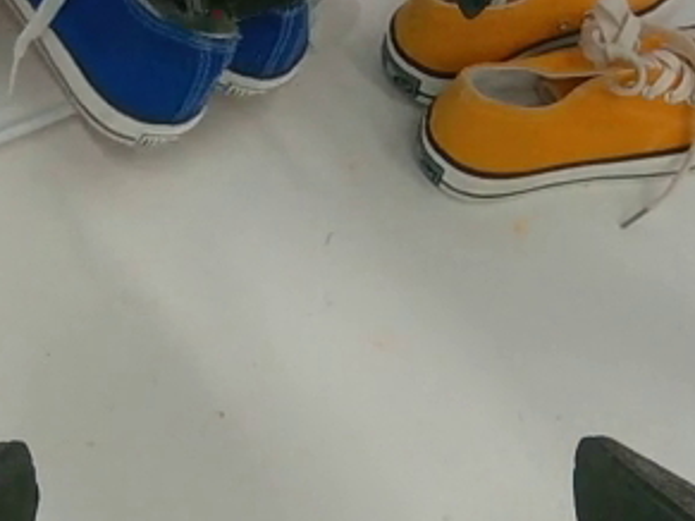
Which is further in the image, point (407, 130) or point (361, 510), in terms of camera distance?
point (407, 130)

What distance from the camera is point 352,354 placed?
18.76 inches

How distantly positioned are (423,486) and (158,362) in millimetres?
143

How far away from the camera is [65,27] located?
454 mm

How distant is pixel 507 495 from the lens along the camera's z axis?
1.504 feet

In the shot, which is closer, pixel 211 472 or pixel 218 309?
pixel 211 472

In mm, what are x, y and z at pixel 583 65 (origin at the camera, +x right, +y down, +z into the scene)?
(131, -108, 533)

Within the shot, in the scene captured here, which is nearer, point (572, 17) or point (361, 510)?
point (361, 510)

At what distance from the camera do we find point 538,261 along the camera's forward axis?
1.744ft

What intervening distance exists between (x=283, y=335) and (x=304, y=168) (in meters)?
0.104

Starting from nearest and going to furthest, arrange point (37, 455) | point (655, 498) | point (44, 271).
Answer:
point (655, 498) < point (37, 455) < point (44, 271)

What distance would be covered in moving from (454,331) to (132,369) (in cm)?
17.0

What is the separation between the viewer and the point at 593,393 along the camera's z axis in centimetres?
49.8

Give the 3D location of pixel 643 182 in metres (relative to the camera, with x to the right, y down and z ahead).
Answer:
(0.180, -0.046, 0.578)

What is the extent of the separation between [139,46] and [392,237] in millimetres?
169

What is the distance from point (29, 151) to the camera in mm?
490

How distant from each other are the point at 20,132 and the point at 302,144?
15.2 centimetres

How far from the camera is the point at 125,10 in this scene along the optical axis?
43.3 centimetres

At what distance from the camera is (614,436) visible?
489 mm

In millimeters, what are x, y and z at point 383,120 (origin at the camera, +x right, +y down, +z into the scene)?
(20, -81, 555)

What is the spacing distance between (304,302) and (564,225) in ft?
0.546

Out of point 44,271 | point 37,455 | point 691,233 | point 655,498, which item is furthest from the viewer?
point 691,233

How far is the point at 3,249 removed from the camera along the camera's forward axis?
46.0 cm
